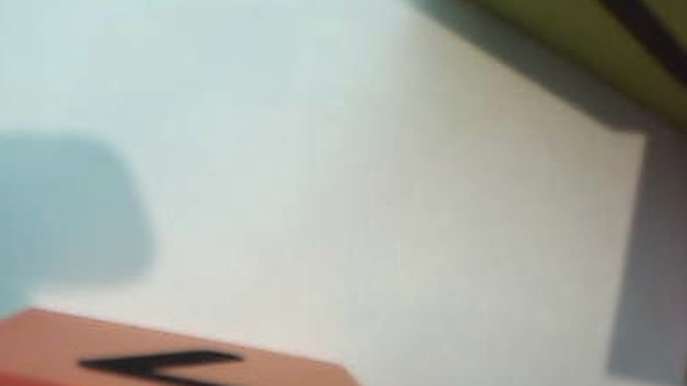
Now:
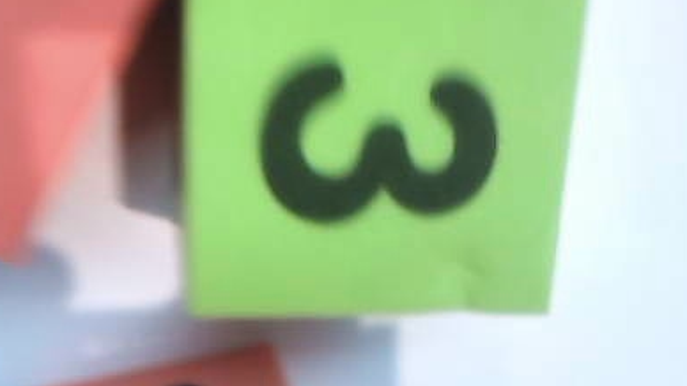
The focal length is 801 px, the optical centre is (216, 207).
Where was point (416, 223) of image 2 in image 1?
out of view
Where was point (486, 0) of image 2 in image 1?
out of view
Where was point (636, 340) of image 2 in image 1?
out of view
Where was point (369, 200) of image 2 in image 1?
out of view
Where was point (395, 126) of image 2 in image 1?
out of view
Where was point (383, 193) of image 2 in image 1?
out of view
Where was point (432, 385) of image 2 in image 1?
out of view
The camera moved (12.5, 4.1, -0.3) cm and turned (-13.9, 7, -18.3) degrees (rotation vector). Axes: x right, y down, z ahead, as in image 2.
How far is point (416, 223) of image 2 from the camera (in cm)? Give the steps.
Same point in image 1: out of view, so can't triangulate
Depth by eye ≈ 10.8 cm
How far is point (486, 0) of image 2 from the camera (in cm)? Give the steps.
Same point in image 1: out of view, so can't triangulate
Depth by eye ≈ 10.1 cm
